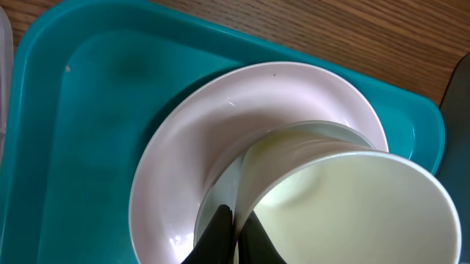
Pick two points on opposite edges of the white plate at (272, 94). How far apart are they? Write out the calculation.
Actual size ≈ 15.9 cm
Edges: (129, 207), (353, 86)
Size in pixels = √((353 - 129)² + (207 - 86)²) = 255 px
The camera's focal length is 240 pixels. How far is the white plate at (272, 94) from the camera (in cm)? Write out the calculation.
Distance = focal length · actual size / size in pixels = 240 · 15.9 / 255 = 15.0 cm
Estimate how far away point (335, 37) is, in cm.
17.5
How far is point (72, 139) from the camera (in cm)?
13.9
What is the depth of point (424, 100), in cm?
18.7
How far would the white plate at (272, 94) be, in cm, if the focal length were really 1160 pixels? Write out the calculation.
Distance = focal length · actual size / size in pixels = 1160 · 15.9 / 255 = 72.3 cm
